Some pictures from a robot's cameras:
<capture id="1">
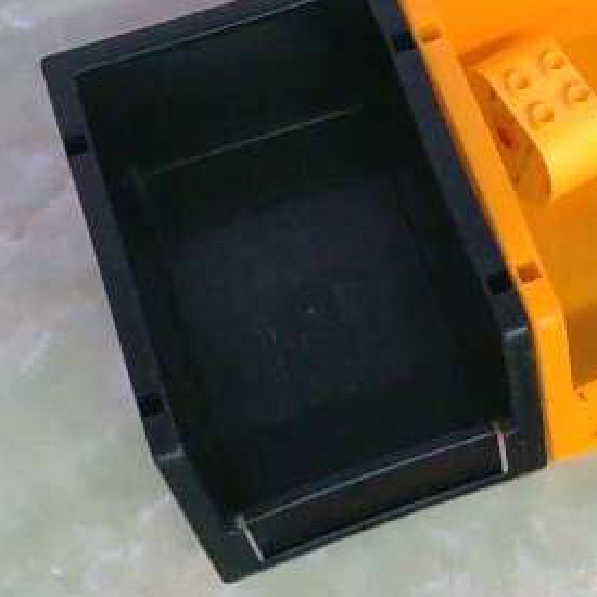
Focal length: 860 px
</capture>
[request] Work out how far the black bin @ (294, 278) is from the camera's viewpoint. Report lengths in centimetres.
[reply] Roughly 34.4 cm
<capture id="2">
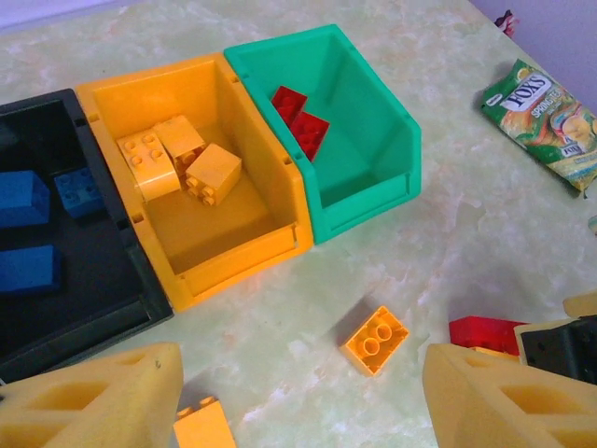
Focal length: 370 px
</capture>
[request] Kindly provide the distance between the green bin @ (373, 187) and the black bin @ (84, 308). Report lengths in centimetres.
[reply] Roughly 25.5 cm
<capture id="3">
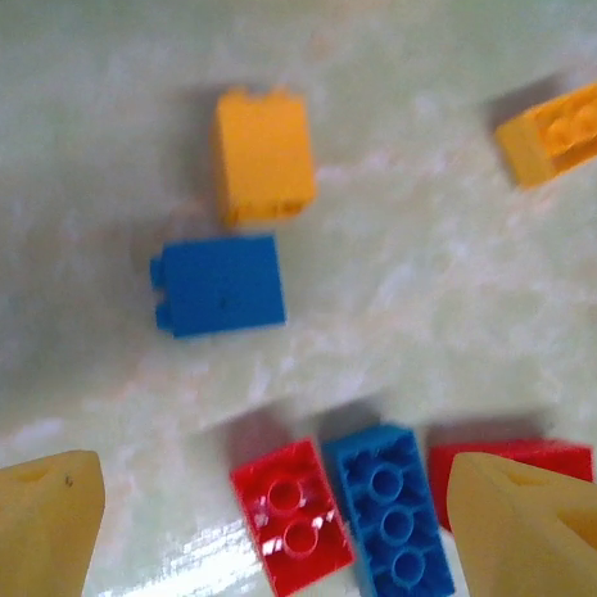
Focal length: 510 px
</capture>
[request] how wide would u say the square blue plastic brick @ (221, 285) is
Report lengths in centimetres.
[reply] Roughly 4.1 cm
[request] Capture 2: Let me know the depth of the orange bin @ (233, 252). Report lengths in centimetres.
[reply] Roughly 27.5 cm
